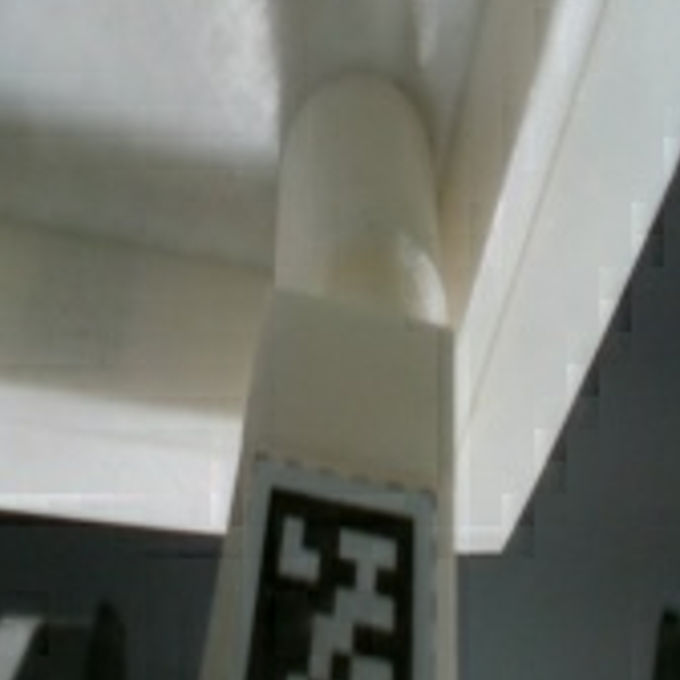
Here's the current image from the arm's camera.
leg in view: yes
